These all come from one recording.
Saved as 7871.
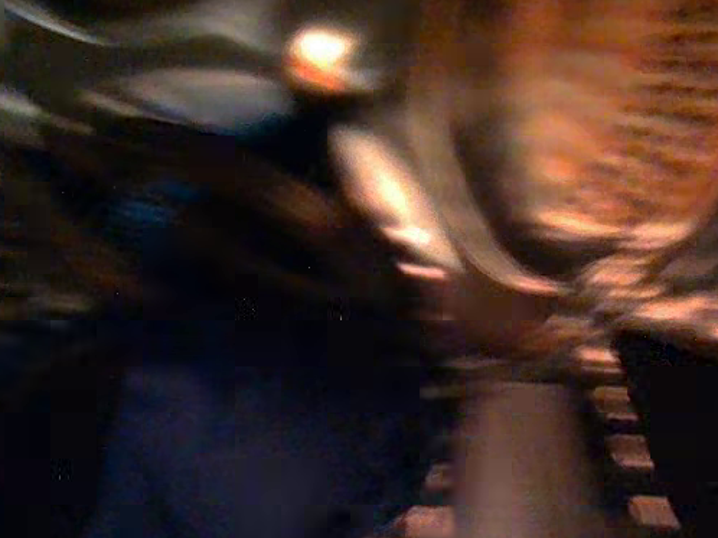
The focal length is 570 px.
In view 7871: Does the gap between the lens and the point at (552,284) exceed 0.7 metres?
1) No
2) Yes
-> 1
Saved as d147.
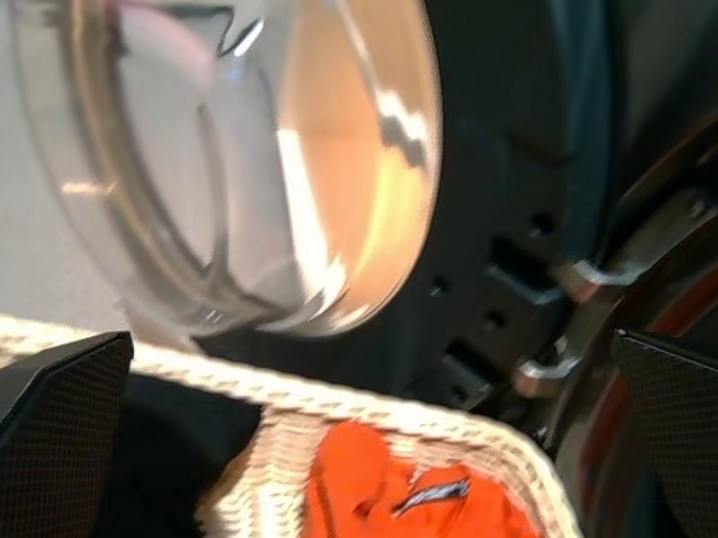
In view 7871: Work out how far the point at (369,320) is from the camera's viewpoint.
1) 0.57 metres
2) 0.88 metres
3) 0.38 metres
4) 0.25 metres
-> 3
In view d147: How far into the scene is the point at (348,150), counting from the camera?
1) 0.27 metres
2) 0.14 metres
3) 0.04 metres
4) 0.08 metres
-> 1
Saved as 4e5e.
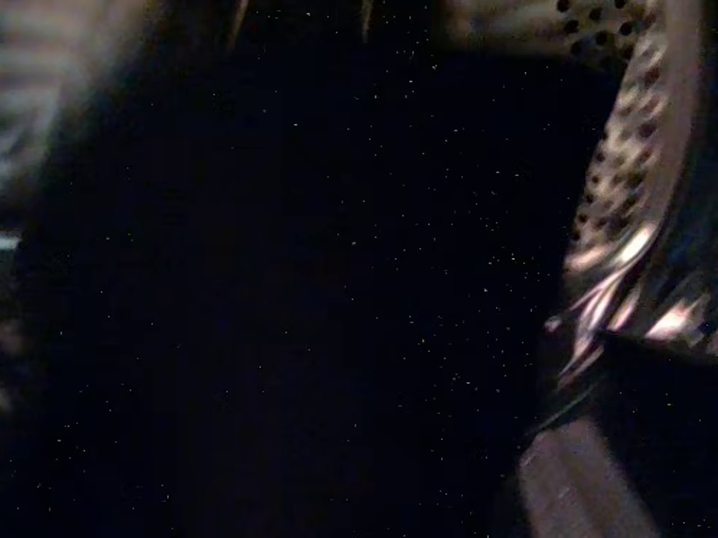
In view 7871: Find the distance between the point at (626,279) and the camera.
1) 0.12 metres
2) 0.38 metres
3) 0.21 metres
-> 2
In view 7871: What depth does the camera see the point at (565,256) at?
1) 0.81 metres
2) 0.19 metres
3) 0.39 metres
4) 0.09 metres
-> 3
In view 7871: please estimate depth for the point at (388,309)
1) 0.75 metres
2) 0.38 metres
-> 2
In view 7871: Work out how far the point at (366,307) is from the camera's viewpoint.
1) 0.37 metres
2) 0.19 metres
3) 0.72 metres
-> 1
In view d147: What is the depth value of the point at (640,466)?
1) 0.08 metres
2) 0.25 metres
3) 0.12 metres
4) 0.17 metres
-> 2
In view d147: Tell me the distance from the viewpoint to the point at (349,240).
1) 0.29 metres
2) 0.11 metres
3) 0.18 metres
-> 1
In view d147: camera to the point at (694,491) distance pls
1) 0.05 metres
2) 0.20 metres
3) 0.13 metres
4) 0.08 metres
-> 4
